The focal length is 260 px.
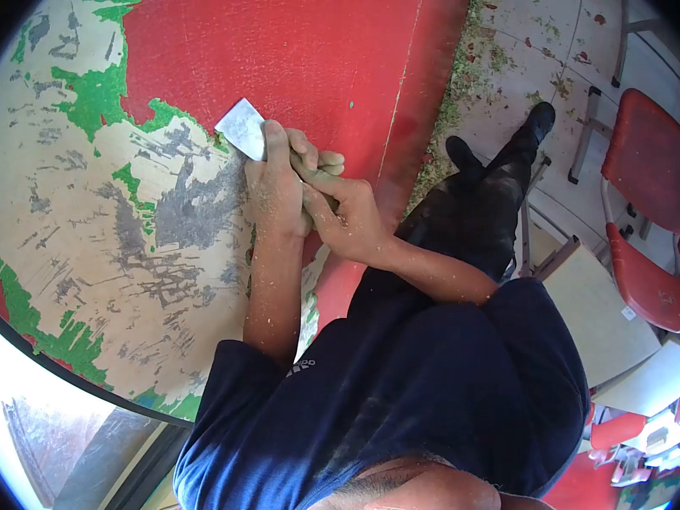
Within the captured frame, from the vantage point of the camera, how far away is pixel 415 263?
293 mm

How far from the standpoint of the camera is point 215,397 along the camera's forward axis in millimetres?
247

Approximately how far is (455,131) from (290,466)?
4.330 feet

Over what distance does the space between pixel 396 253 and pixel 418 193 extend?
1211 mm

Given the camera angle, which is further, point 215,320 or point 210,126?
point 215,320

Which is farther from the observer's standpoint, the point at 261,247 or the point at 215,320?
the point at 215,320

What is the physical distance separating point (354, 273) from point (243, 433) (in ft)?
2.640

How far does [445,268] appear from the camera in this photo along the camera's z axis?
30.7 cm

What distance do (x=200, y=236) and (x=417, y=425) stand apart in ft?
0.885

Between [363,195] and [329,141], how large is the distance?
0.186 metres

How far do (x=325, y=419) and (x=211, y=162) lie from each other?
0.849 ft

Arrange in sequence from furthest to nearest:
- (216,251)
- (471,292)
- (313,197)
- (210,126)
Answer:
(471,292)
(216,251)
(313,197)
(210,126)

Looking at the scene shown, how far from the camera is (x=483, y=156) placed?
1.036 m

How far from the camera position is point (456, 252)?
18.68 inches

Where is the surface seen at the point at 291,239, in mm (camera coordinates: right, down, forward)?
(-50, -17, 267)

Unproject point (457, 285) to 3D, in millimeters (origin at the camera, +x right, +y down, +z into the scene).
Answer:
(152, 39, 314)

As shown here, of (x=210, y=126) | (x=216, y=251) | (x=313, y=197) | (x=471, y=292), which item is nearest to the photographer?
(x=210, y=126)

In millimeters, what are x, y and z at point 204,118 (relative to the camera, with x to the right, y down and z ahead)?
(-116, -118, 180)

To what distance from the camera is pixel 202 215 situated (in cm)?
23.6

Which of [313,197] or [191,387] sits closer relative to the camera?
[313,197]

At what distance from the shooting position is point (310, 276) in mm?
608

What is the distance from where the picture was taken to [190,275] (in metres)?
0.255

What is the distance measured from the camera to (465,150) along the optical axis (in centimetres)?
107.4
